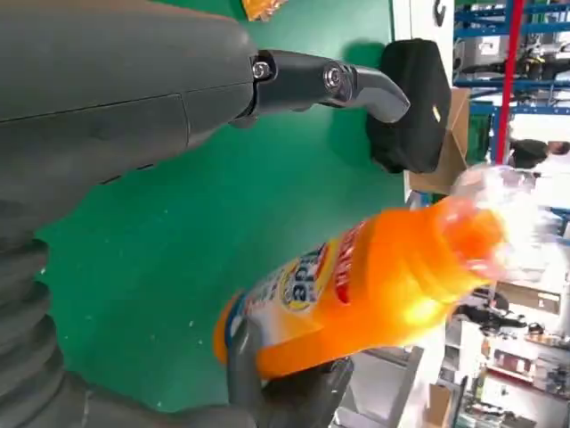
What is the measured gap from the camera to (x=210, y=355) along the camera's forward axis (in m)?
0.433

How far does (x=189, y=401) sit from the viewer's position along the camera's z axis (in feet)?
1.353

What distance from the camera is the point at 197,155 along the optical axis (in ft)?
1.256

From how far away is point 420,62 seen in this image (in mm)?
664
